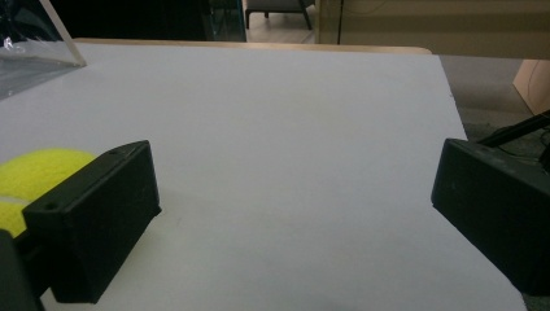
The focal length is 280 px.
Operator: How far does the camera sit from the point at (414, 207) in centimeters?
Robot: Approximately 17 centimetres.
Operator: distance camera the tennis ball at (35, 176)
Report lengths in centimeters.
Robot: Depth: 13 centimetres.
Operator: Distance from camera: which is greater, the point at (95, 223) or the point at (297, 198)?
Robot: The point at (297, 198) is the farther one.
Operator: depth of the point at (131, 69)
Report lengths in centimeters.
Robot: Close to 42 centimetres.
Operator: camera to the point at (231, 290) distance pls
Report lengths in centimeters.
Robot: Approximately 14 centimetres.
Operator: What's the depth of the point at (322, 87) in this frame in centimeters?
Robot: 32 centimetres, roughly.
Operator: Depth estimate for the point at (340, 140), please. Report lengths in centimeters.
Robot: About 23 centimetres.
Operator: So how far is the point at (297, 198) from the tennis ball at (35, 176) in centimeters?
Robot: It's about 14 centimetres.
